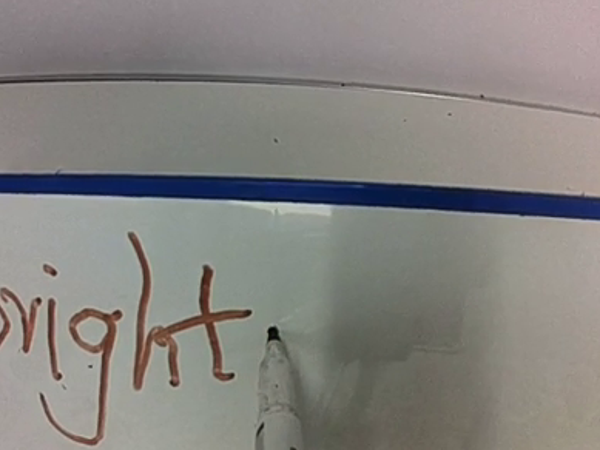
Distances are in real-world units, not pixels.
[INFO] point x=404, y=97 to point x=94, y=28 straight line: 0.39 metres
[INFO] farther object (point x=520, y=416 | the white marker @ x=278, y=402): Point x=520, y=416
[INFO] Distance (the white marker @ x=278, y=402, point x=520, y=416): 0.08 metres
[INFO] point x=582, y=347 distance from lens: 0.14 metres
